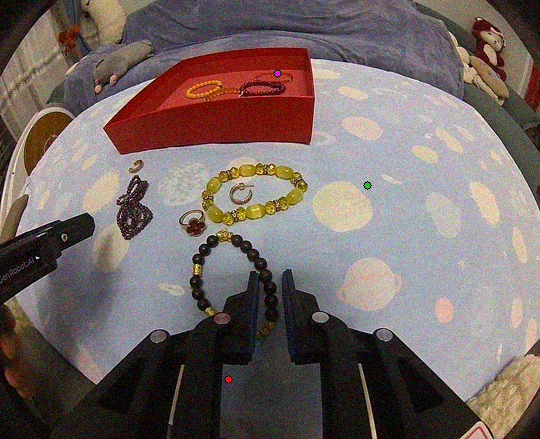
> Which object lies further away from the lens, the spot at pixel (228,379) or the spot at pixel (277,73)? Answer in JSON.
{"estimate": "spot at pixel (277,73)"}
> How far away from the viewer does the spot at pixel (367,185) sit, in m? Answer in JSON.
{"estimate_m": 0.16}
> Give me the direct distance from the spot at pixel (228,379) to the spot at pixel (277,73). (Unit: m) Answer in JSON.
{"estimate_m": 0.40}
